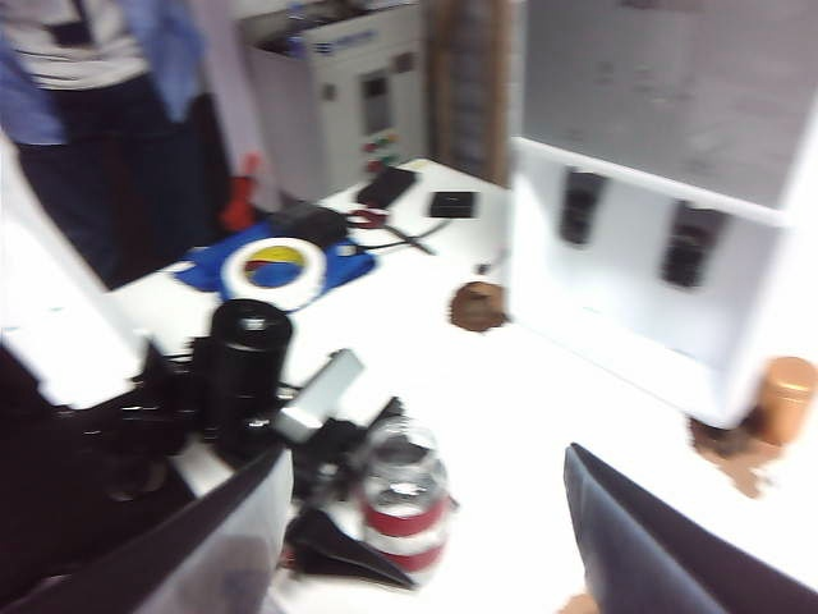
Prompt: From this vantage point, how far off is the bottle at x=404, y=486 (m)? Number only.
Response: 0.372

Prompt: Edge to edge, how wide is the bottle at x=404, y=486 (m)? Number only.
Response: 0.059

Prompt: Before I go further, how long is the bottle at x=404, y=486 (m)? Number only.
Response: 0.104

